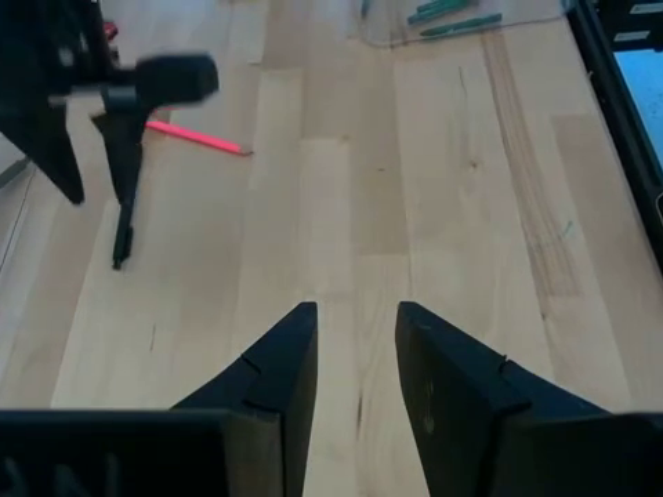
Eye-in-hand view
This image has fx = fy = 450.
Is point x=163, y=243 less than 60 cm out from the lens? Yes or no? yes
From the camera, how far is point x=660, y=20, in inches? roughly 26.0 in
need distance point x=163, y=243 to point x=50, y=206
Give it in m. roughly 0.134 m
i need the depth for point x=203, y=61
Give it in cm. roughly 27.6 cm
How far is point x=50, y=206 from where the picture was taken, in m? roughly 0.427 m
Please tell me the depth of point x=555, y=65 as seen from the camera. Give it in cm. roughly 46.3 cm
